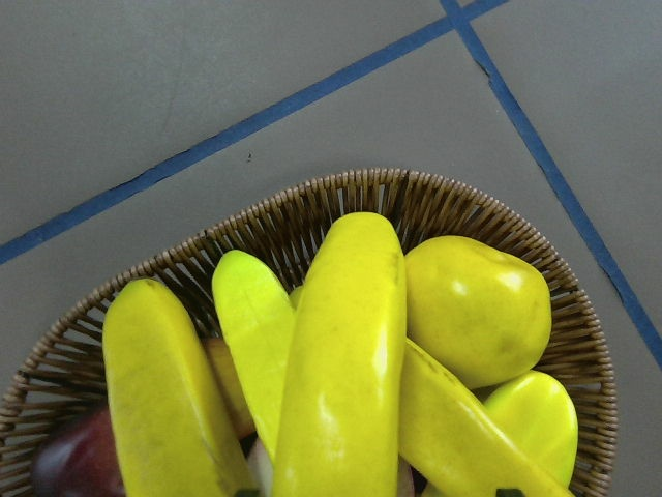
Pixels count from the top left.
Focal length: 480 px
(1) Given 500 millimeters, is the stubby yellow pear seen at (476,311) nearer the camera than that? (Y/N)
Solution: Y
(2) Judging from the image, how far is the brown wicker basket seen at (467,208) from the stubby yellow pear seen at (476,311), in millimetres?
Solution: 67
(3) Which is farther away in this picture, point (487,260) or the brown wicker basket seen at (467,208)?
Solution: brown wicker basket seen at (467,208)
